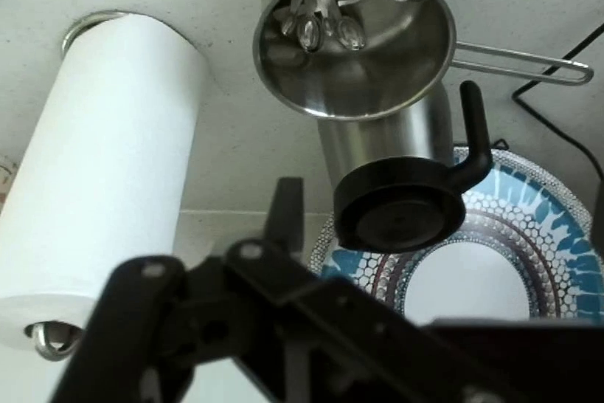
Tell me if the roll would slide into a 0.3 meters opening without touching the sides.
Yes.
Need depth of the roll from the camera. Measure in metres. Digits only.
0.438
